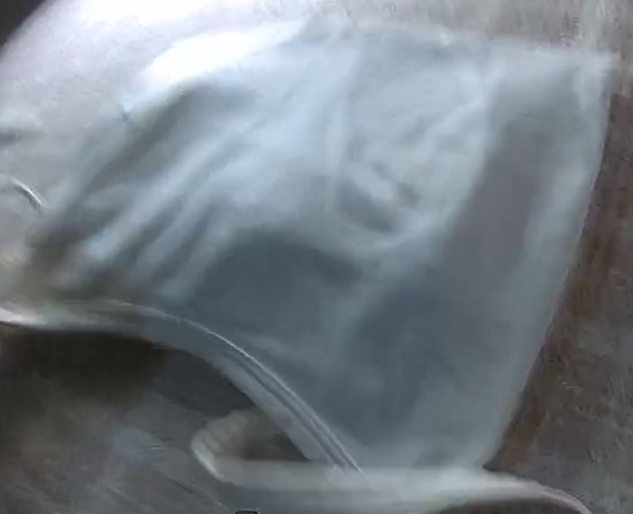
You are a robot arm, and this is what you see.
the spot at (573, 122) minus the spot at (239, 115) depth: -1.9 in.
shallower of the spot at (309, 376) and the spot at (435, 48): The spot at (309, 376).
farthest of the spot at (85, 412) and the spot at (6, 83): The spot at (6, 83).
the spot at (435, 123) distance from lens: 6.8 in.
